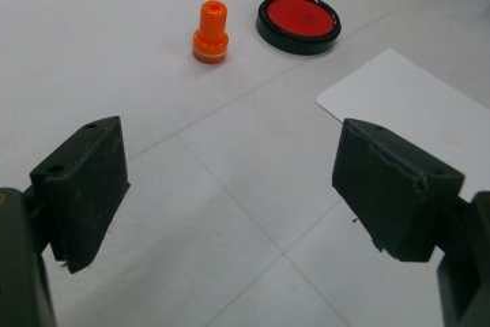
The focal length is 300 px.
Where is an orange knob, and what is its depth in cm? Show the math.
Location: (210, 37)
Opposite edges: (195, 32), (223, 32)
Size in the image = 223 - 195 = 28 px
Actual size ≈ 2.0 cm
Depth = focal length * actual size / size in the image = 300 * 2.0 / 28 = 21.4 cm
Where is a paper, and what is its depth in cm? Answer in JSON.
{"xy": [389, 94], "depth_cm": 21.8}
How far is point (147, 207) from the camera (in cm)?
15.2
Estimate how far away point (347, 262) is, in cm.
14.8
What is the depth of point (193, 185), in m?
0.16
